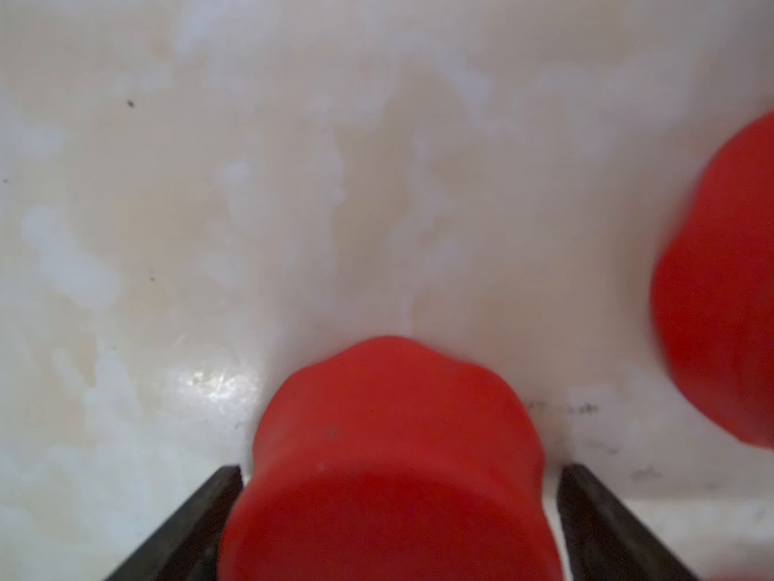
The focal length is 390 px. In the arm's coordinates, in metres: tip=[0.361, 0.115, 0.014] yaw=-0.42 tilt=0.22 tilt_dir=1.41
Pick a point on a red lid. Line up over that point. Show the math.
Red lid: pixel (385, 530)
Where the gripper would land: (402, 495)
Offset right in the picture ≈ -0.002 m
Offset up in the picture ≈ 0.019 m, ignoring height (the point only appears below the landing spot because of the viewpoint)
Picture right, in the arm's axes = (cos(yaw), sin(yaw)) = (cos(-0.42), sin(-0.42)) = (0.913, -0.408)
Picture up, in the arm's axes = (-sin(yaw), cos(yaw)) = (0.408, 0.913)
Move = offset right × picture right + offset up × picture up = -0.002 × (0.913, -0.408) + 0.019 × (0.408, 0.913) = (0.006, 0.018) m
Goal = tip + move = (0.361, 0.115) + (0.006, 0.018) = (0.367, 0.133) m
Length of the move = √(0.006² + 0.018²) = 0.019 m
Lined up before the move (within 0.02 m)? 0.019 < 0.02, so yes
